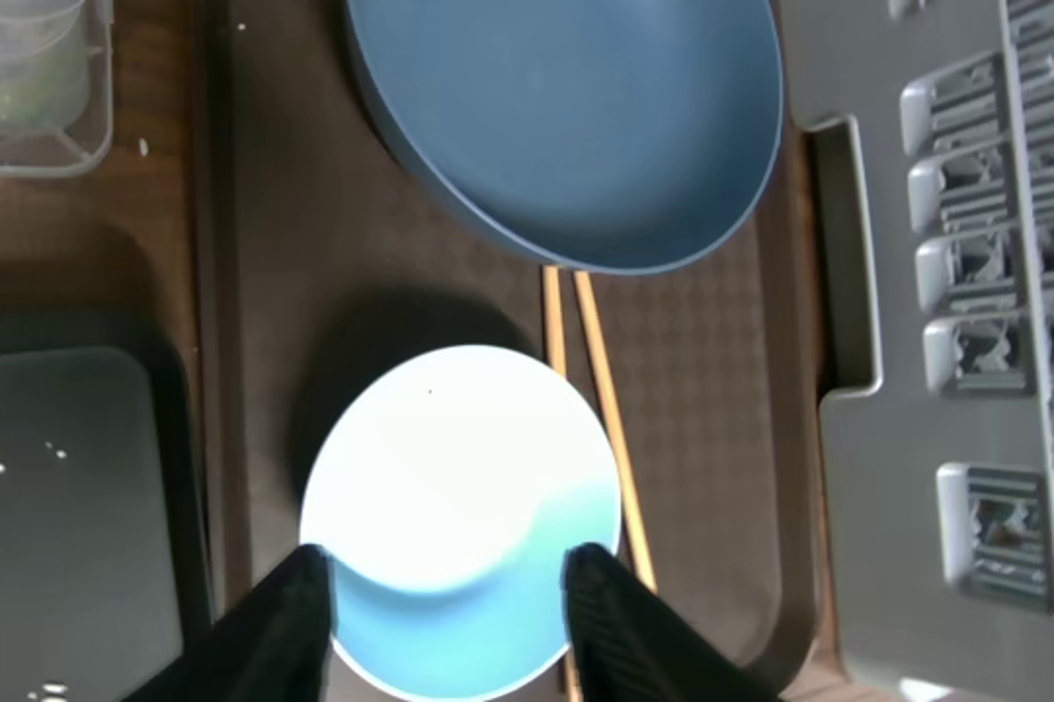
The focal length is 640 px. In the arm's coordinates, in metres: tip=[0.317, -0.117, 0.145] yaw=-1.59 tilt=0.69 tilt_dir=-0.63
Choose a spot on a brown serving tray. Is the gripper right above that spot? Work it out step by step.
Brown serving tray: pixel (350, 281)
Spot straight below the gripper: (263, 474)
Offset right in the image: about 0.030 m
Offset up in the image: about 0.075 m
Image right, in the arm's axes = (cos(yaw), sin(yaw)) = (cos(-1.59), sin(-1.59)) = (-0.019, -1.000)
Image up, in the arm's axes = (-sin(yaw), cos(yaw)) = (1.000, -0.019)
Move = offset right * image right + offset up * image up = 0.030 * (-0.019, -1.000) + 0.075 * (1.000, -0.019) = (0.074, -0.031) m
Target = tip + move = (0.317, -0.117) + (0.074, -0.031) = (0.391, -0.148) m
Distance to move = sqrt(0.074^2 + (-0.031)^2) = 0.080 m
Lined up (within 0.02 m)? 0.080 >= 0.02, so no
